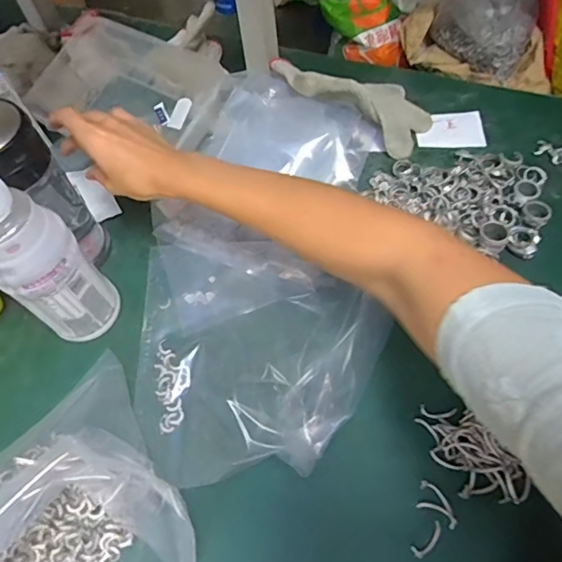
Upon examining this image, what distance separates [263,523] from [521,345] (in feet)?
0.819

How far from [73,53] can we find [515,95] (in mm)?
540

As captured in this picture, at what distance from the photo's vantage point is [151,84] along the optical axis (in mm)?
624

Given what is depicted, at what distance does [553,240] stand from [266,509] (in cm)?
35.9

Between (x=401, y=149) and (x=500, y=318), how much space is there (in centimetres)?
32.8

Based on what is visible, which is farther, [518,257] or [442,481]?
[518,257]

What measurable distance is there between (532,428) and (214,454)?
0.858 ft

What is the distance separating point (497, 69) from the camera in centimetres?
131.1

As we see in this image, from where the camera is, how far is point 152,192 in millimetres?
422

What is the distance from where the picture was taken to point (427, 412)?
0.431 m

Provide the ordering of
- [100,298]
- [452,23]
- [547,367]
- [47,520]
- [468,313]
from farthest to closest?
[452,23], [100,298], [47,520], [468,313], [547,367]

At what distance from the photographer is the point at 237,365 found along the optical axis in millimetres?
448

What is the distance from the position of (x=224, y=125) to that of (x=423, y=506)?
424 millimetres

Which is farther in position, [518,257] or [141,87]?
[141,87]

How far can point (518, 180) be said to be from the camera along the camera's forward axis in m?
0.525

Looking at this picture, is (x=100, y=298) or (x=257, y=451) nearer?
(x=257, y=451)

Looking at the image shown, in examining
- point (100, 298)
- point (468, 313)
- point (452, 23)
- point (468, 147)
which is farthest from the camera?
point (452, 23)

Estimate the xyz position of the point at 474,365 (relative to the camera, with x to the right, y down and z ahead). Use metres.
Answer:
(0.103, 0.044, 0.271)

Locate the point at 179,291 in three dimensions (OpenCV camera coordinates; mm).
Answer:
(-100, 9, 503)

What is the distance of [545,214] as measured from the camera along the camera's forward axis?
499mm

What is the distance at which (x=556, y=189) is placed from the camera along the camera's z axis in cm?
51.9

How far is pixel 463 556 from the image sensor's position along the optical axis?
383 millimetres

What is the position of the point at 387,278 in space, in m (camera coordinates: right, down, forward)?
(0.071, -0.002, 0.340)
